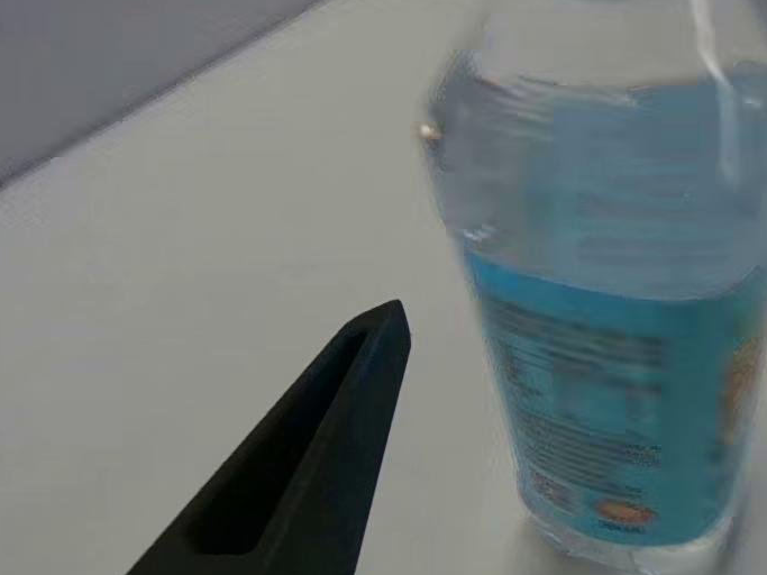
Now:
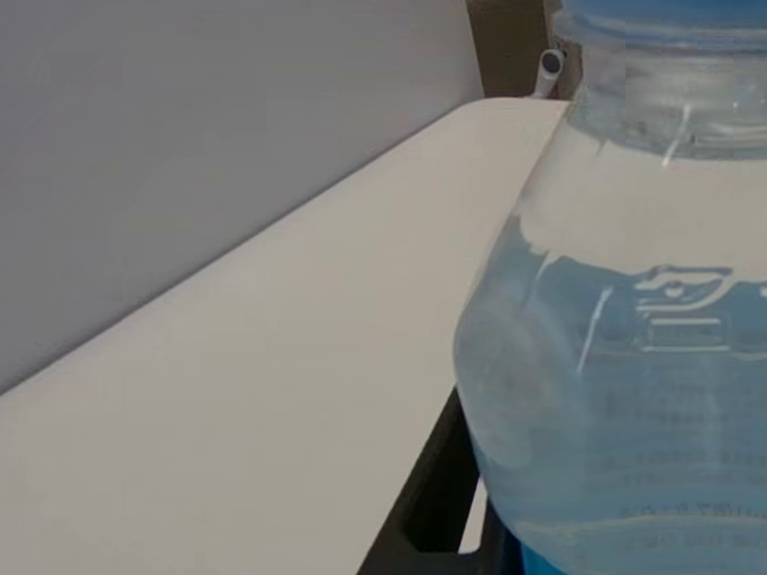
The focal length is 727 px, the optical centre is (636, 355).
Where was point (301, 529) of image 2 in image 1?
[315, 294]
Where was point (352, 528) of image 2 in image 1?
[360, 295]
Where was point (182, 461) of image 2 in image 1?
[205, 235]
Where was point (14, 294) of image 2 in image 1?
[32, 72]
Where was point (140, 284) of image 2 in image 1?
[150, 76]
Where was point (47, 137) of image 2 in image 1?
out of view
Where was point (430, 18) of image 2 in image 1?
out of view
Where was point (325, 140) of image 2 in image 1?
out of view
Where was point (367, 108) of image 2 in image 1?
out of view
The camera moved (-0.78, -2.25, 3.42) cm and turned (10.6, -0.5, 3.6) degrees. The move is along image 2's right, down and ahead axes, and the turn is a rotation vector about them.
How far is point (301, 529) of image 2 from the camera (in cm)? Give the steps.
Same point in image 1: (315, 294)
Lens distortion: small
Corrected for the turn = (315, 294) rotated by (-10.6, 0.5, -3.6) degrees = (322, 449)
Shift in y = 449 − 529 = -80 px
Pixels from centre = 449 − 355 = 94 px
Depth = (focal length × move down − pixels from centre × move ahead) / shift = (727 × (-2.25) − 94 × 3.42) / (-80) = (-1635.75 − 321.48) / (-80) = -1957.23 / (-80) = 24.5 cm
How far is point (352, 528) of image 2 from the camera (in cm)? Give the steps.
Same point in image 1: (360, 295)
Lens distortion: small
Corrected for the turn = (360, 295) rotated by (-10.6, 0.5, -3.6) degrees = (367, 447)
Shift in y = 447 − 528 = -81 px
Pixels from centre = 447 − 355 = 92 px
Depth = (focal length × move down − pixels from centre × move ahead) / shift = (727 × (-2.25) − 92 × 3.42) / (-81) = (-1635.75 − 314.64) / (-81) = -1950.39 / (-81) = 24.1 cm
